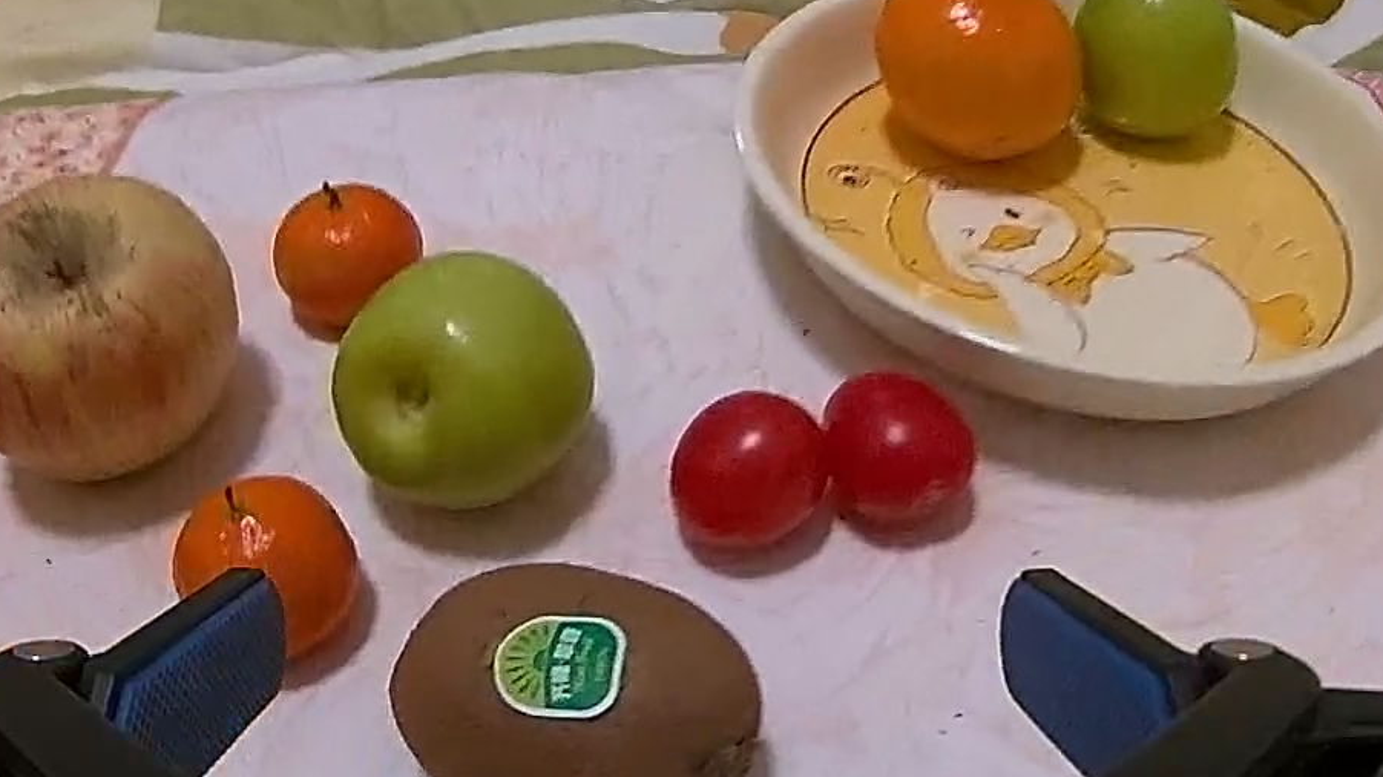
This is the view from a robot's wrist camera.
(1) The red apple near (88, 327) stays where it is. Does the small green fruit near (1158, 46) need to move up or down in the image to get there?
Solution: Down.
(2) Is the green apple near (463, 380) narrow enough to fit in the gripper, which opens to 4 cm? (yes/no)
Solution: No.
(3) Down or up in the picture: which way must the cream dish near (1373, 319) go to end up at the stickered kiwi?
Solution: Down.
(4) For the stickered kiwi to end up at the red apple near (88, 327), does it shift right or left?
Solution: Left.
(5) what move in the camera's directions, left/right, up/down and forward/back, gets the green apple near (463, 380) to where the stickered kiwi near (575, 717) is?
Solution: Right by 2.4 cm, down by 4.9 cm, back by 5.2 cm.
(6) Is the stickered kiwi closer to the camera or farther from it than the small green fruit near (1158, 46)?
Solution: Closer.
